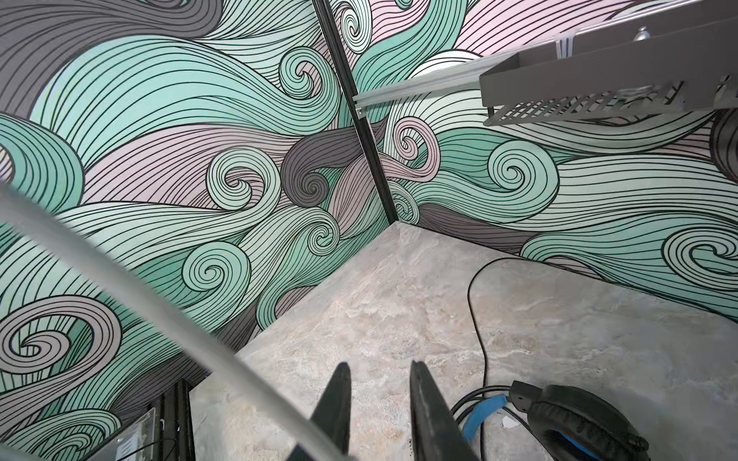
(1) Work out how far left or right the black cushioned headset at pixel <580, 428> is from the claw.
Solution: 20.7 centimetres right to line up with the black cushioned headset at pixel <580, 428>.
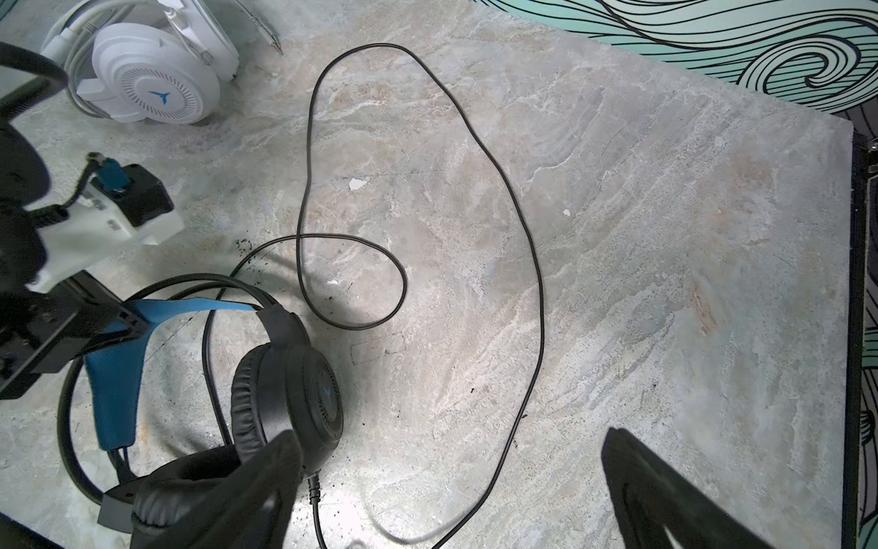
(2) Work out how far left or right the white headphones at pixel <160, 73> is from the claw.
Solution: 29.0 centimetres left to line up with the white headphones at pixel <160, 73>.
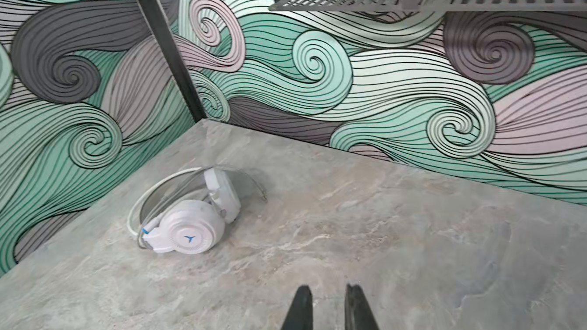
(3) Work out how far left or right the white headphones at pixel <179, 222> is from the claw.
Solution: 23.0 centimetres left to line up with the white headphones at pixel <179, 222>.
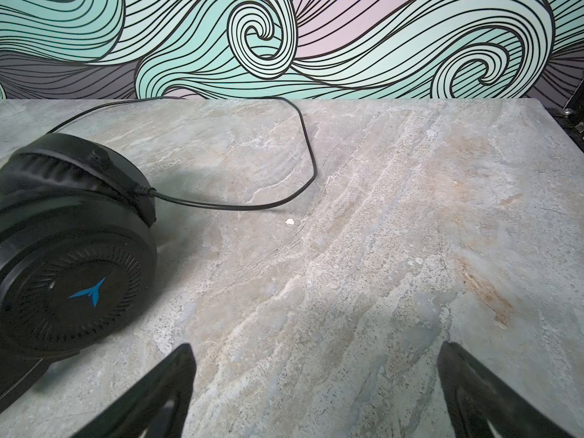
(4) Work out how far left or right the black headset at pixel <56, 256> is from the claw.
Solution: 14.0 centimetres left to line up with the black headset at pixel <56, 256>.
